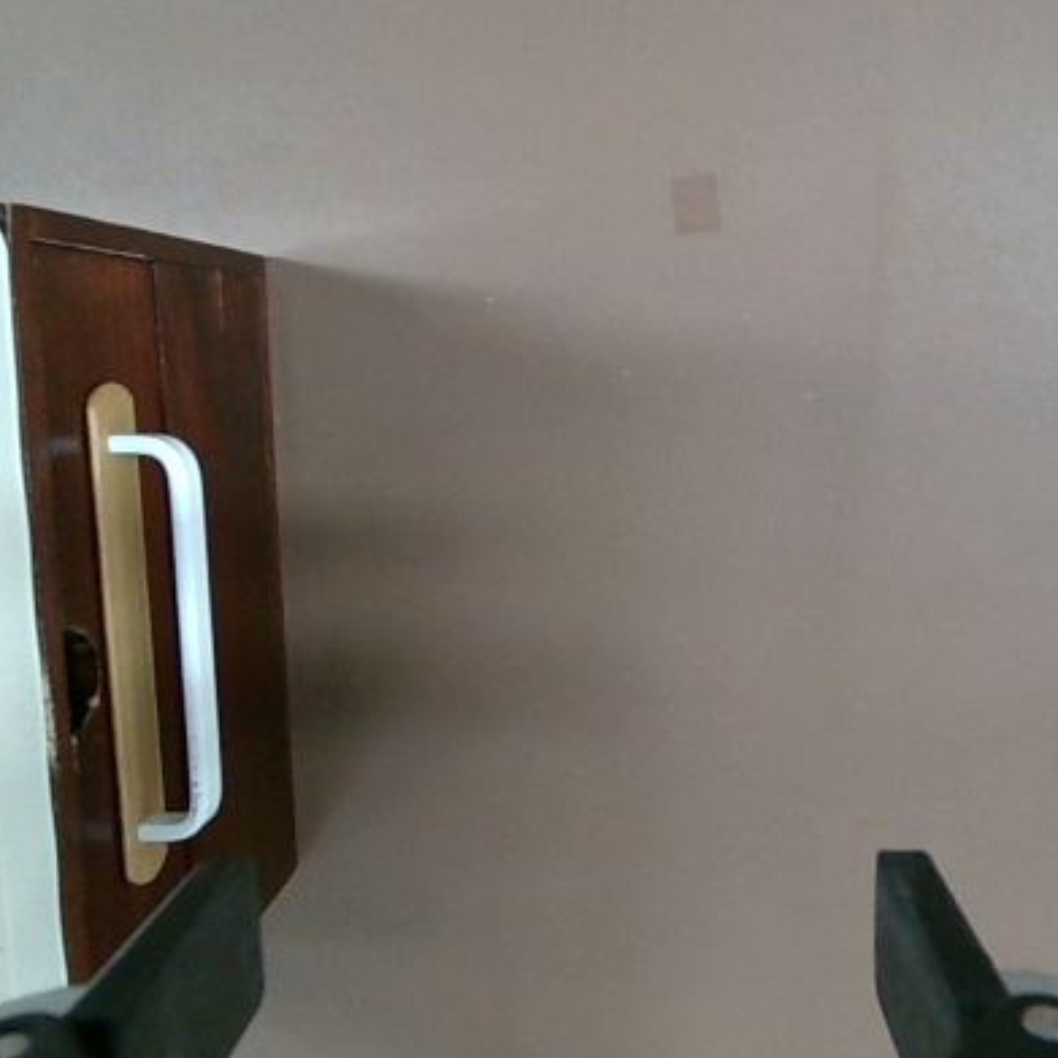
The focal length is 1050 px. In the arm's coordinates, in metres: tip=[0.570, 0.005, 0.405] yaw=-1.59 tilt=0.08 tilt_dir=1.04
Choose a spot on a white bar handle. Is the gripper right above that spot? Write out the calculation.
White bar handle: at (171, 450)
Where the gripper would land: (662, 487)
Offset right in the image ≈ -0.193 m
Offset up in the image ≈ 0.035 m
Image right, in the arm's axes = (cos(yaw), sin(yaw)) = (cos(-1.59), sin(-1.59)) = (-0.019, -1.000)
Image up, in the arm's axes = (-sin(yaw), cos(yaw)) = (1.000, -0.019)
Move = offset right × image right + offset up × image up = -0.193 × (-0.019, -1.000) + 0.035 × (1.000, -0.019) = (0.039, 0.192) m
Goal = tip + move = (0.570, 0.005) + (0.039, 0.192) = (0.609, 0.197) m
Length of the move = √(0.039² + 0.192²) = 0.196 m
Lined up (within 0.02 m)? 0.196 ≥ 0.02, so no
